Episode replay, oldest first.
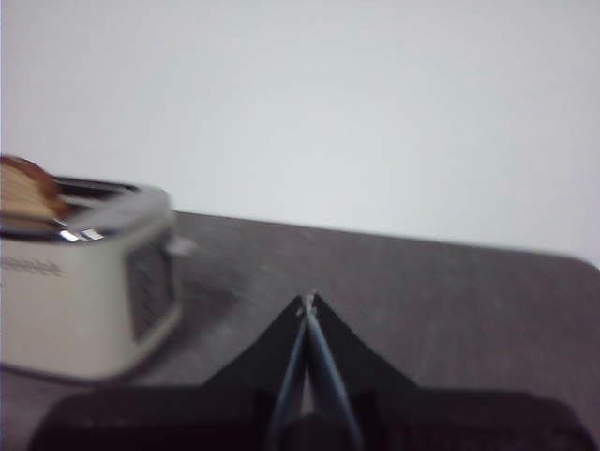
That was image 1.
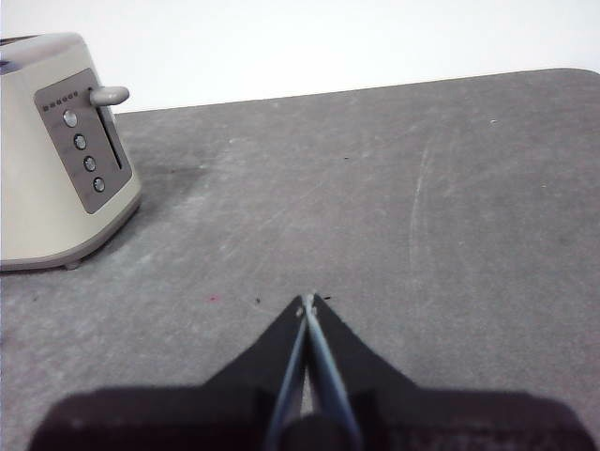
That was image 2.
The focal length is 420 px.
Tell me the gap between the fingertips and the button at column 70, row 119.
13 inches
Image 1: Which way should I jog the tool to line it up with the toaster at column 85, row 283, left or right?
left
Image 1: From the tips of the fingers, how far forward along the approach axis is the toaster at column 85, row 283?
9 inches
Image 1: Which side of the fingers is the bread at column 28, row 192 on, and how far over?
left: 10 inches
